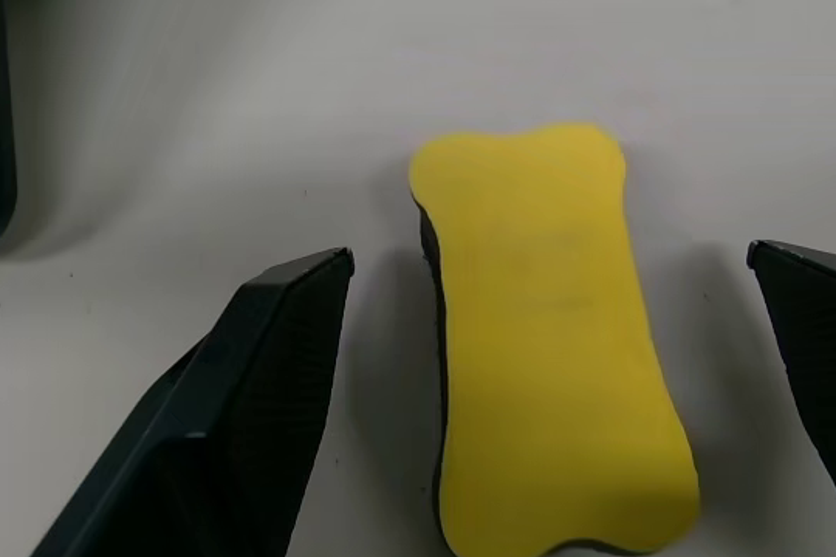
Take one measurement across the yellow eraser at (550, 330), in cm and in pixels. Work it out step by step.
Physical size ~ 6.6 cm
Endpoints: (531, 131), (572, 542)
Size in the image = sqrt((572 - 531)**2 + (542 - 131)**2) = 413 px
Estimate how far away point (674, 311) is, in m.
0.11
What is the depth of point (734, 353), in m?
0.10
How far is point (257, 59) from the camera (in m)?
0.14
